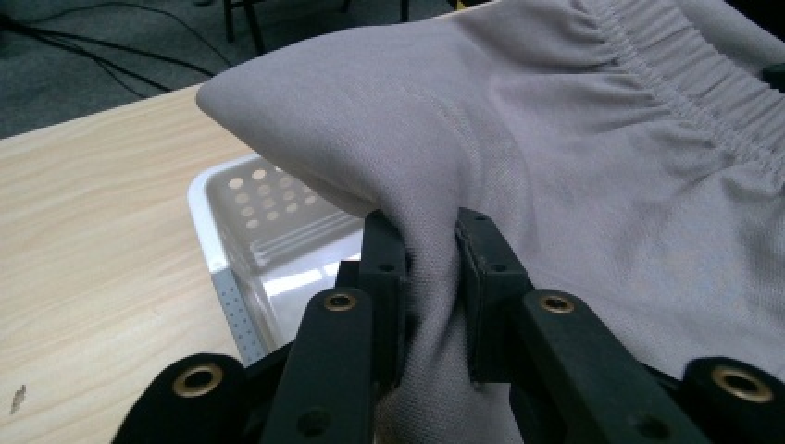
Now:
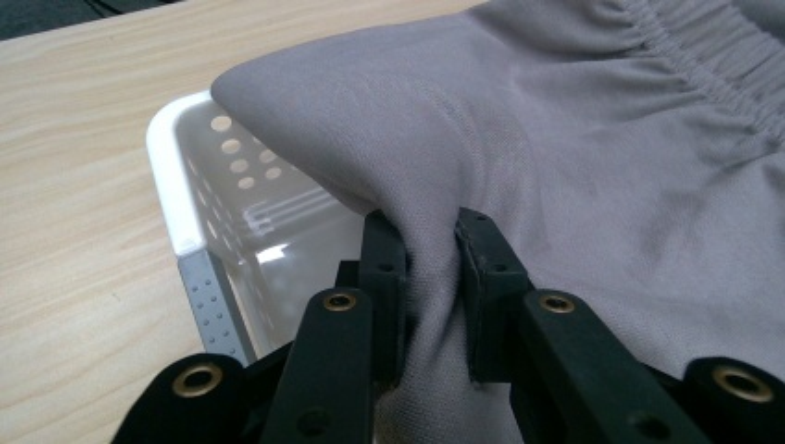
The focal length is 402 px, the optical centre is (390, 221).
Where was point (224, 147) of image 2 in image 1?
[237, 198]
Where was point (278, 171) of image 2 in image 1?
[276, 214]
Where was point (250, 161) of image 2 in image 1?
[255, 208]
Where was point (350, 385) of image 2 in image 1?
on the gripper
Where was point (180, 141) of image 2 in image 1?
[209, 197]
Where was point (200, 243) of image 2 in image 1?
[226, 265]
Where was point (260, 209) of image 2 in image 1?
[262, 243]
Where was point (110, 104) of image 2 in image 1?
[146, 167]
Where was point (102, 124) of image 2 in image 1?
[141, 183]
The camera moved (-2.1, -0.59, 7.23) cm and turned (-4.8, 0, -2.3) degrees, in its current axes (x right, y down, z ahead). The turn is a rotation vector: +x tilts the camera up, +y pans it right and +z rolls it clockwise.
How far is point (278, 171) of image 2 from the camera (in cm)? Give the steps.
Match in image 1: (276, 214)
Lens distortion: small
Without the rotation = (276, 214) rotated by (4.8, 0, 2.3) degrees = (276, 176)
Disparity in y = 176 - 171 = 5 px, too small to triangulate
Depth: about 21.5 cm
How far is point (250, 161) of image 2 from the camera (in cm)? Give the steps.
Match in image 1: (255, 208)
Lens distortion: small
Without the rotation = (255, 208) rotated by (4.8, 0, 2.3) degrees = (255, 169)
Disparity in y = 169 - 161 = 8 px, too small to triangulate
Depth: about 20.1 cm
